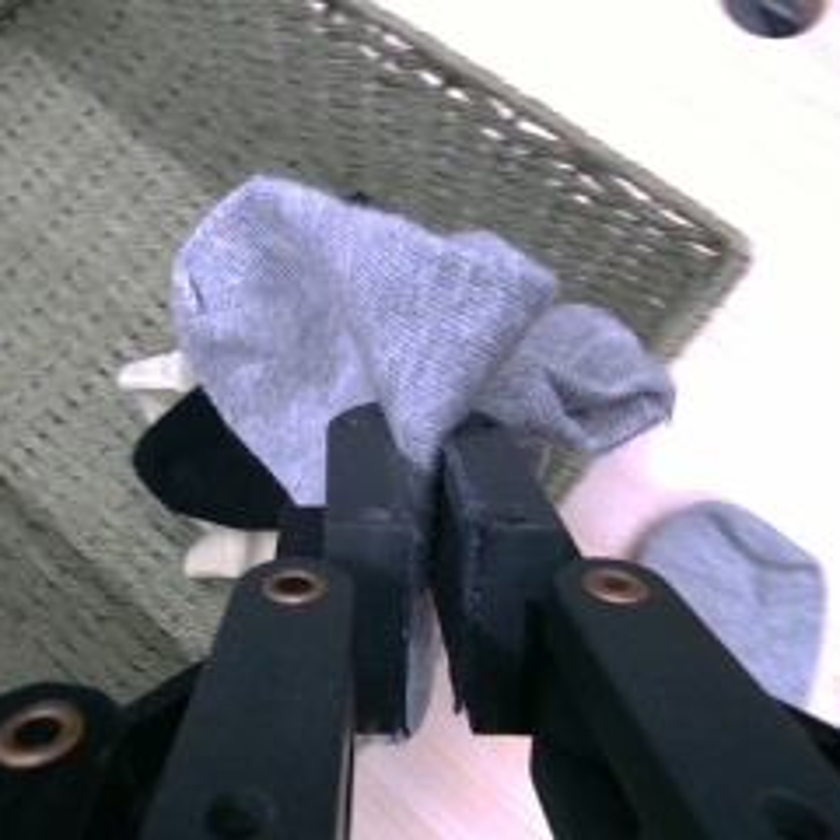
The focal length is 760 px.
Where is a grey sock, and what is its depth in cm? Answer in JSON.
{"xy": [743, 572], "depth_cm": 30.6}
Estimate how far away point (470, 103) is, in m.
0.254
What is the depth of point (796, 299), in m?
0.335
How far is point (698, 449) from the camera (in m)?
0.323
